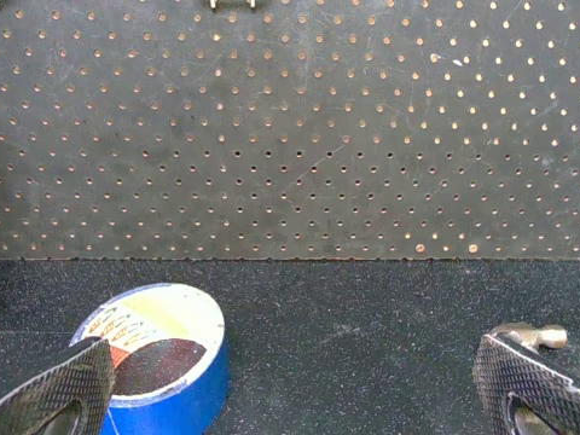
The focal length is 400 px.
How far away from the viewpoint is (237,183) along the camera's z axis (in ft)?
1.120

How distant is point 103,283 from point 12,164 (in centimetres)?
12.5

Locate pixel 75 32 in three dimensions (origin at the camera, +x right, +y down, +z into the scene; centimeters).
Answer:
(-15.8, -13.6, 29.2)

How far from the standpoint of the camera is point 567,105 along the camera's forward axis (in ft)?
1.029

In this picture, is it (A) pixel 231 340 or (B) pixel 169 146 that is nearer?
(A) pixel 231 340

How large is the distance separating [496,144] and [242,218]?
8.86 inches

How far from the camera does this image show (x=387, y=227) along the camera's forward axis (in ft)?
1.180

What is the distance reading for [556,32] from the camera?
0.290 meters

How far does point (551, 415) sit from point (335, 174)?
27.8 cm

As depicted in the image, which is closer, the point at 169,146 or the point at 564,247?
the point at 169,146

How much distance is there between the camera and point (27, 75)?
0.999 ft

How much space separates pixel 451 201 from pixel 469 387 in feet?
0.521

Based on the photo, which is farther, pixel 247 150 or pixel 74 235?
pixel 74 235

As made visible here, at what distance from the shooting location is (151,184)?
343 mm

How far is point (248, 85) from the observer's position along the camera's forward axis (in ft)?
1.009

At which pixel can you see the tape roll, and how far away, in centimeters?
[152,344], 27.8 centimeters

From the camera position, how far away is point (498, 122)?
12.57 inches

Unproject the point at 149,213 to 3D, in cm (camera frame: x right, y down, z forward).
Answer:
(-12.5, -0.4, 35.4)
